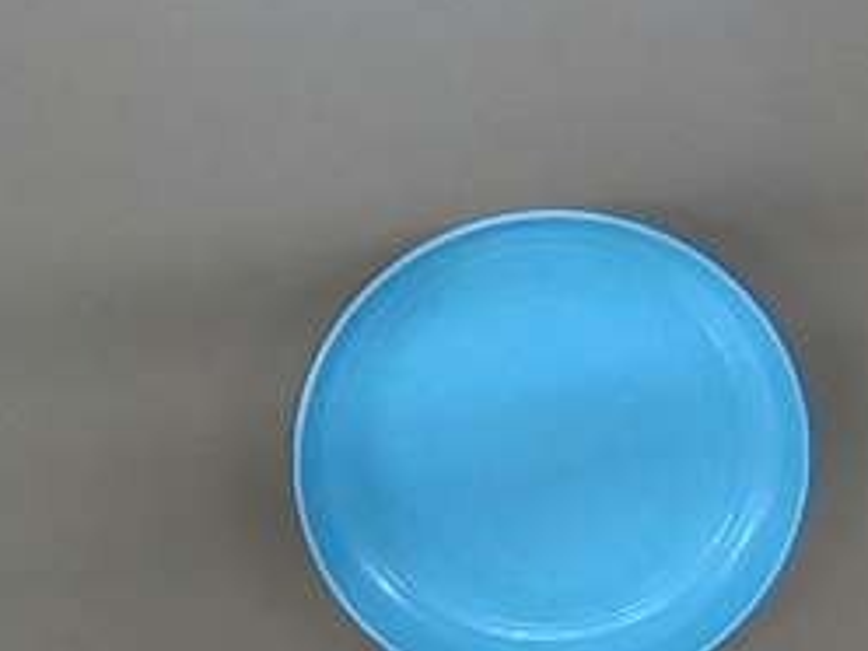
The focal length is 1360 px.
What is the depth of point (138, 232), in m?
0.52
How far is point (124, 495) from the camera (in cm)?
54.0
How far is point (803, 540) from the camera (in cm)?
54.9
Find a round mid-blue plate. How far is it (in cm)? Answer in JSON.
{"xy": [554, 414], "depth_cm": 53.4}
